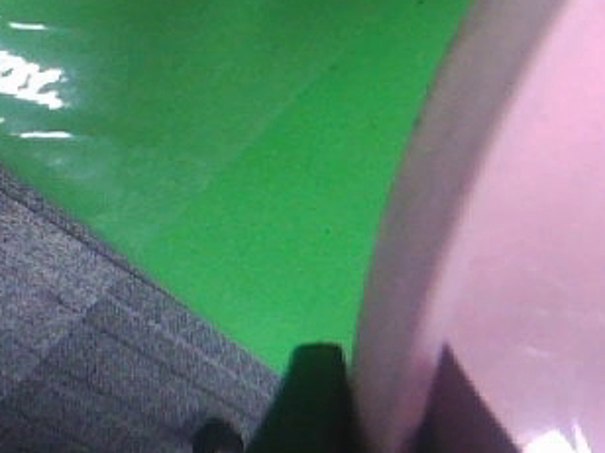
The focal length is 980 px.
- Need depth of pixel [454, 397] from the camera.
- 9.3 cm
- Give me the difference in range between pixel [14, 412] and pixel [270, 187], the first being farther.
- 90.9 cm
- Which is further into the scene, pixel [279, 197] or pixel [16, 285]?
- pixel [16, 285]
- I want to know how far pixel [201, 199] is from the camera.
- 21.4 cm
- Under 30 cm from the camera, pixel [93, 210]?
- yes
